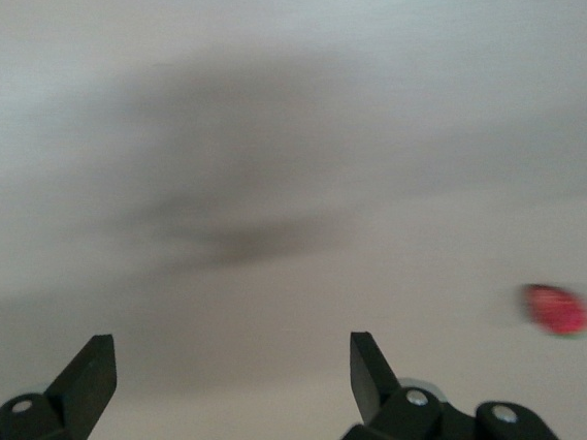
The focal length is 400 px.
The small red strawberry, relative to the gripper: left side or right side?
right
How far ahead, along the approach direction, is the small red strawberry from the gripper fingers, in metres? Leave out the unit.
0.098
